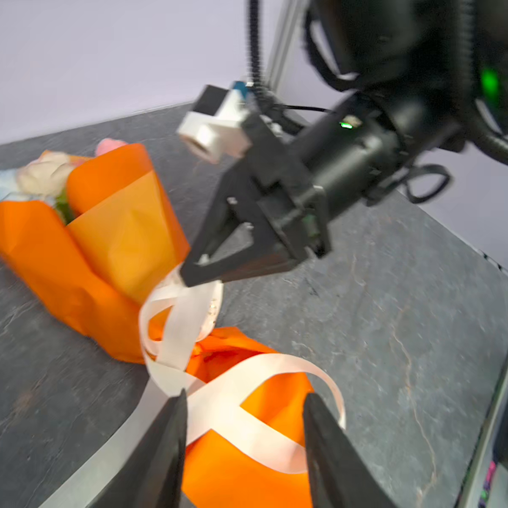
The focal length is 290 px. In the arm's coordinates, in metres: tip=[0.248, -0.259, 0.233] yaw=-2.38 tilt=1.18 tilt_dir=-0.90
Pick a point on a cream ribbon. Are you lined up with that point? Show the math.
Cream ribbon: at (214, 399)
Spot straight below the gripper: (194, 464)
Gap right in the image ≈ 0.013 m
Gap up in the image ≈ 0.039 m
Image right, in the arm's axes = (cos(yaw), sin(yaw)) = (cos(-2.38), sin(-2.38)) = (-0.724, -0.690)
Image up, in the arm's axes = (-sin(yaw), cos(yaw)) = (0.690, -0.724)
Move = gap right · image right + gap up · image up = 0.013 · (-0.724, -0.690) + 0.039 · (0.690, -0.724) = (0.017, -0.037) m
Target = tip + move = (0.248, -0.259) + (0.017, -0.037) = (0.265, -0.296) m
Distance to move = √(0.017² + (-0.037)²) = 0.041 m
Lined up (within 0.02 m)? 0.041 ≥ 0.02, so no
